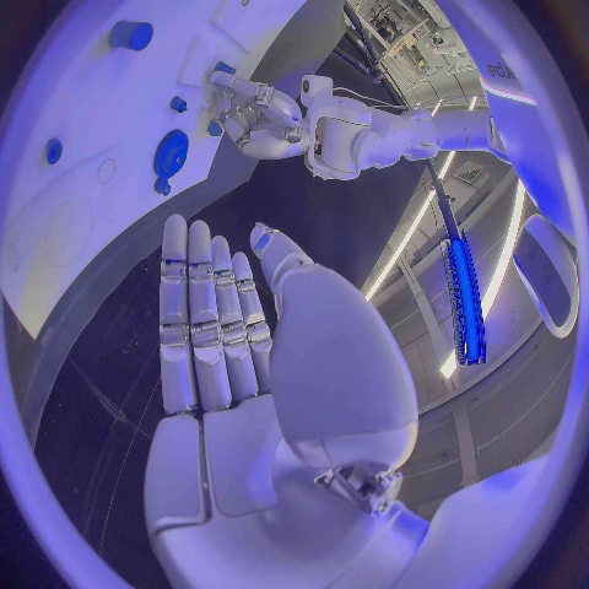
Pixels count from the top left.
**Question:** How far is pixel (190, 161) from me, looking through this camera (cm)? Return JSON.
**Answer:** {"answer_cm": 23.8}

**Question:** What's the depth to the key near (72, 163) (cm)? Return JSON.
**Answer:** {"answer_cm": null}

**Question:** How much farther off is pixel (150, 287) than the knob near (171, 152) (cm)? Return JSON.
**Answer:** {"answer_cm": 44.9}

